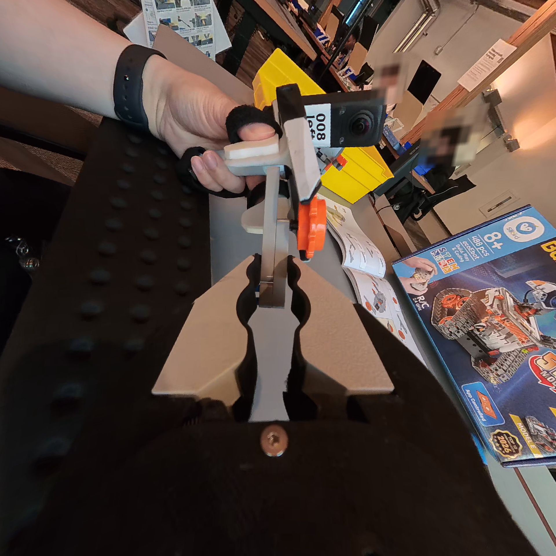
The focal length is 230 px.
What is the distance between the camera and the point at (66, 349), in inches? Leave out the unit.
4.5
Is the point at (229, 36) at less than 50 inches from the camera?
No.
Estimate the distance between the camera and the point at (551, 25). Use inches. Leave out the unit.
90.0
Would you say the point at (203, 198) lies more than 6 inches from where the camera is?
Yes.
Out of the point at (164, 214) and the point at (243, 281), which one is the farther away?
point at (164, 214)
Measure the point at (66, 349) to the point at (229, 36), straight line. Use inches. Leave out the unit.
152.2
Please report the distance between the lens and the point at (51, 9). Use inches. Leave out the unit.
7.3
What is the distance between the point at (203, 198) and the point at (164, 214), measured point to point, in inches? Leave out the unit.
2.0
